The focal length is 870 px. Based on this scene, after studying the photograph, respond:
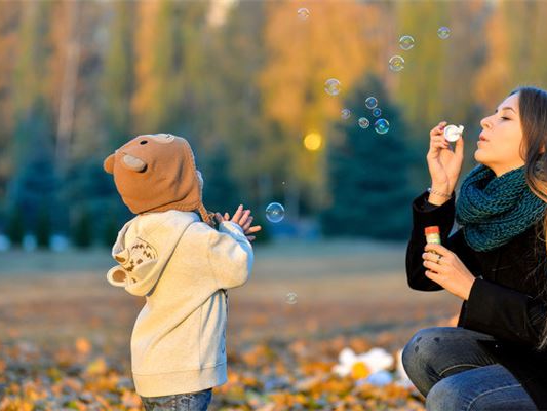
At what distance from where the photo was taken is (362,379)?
4.94m

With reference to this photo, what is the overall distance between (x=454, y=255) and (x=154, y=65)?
28.5 m

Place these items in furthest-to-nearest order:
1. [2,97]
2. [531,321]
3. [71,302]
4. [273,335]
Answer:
[2,97], [71,302], [273,335], [531,321]

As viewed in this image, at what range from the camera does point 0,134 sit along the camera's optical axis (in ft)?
84.9

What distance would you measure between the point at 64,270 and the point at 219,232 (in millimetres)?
13861

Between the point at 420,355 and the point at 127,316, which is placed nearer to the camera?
the point at 420,355

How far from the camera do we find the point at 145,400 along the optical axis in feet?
9.32

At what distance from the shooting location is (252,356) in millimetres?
6772

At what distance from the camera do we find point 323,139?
27934mm

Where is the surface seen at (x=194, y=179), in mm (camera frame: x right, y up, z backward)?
(-258, 86, -2853)

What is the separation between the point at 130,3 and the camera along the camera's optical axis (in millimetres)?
30915

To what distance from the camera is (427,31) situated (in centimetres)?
2818

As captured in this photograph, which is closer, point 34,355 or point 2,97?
point 34,355

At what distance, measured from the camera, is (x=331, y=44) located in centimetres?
2835

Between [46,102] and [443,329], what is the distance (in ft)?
91.3

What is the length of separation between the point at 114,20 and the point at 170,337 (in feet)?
95.3

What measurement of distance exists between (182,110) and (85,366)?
2474 cm

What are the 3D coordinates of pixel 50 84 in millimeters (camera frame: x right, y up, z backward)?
(-7700, 4170, -30232)

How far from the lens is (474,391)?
250 cm

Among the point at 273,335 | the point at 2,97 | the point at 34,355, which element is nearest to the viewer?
the point at 34,355

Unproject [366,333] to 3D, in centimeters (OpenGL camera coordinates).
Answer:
(92, -126, -857)

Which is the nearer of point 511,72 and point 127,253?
point 127,253

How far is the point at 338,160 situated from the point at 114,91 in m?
8.83
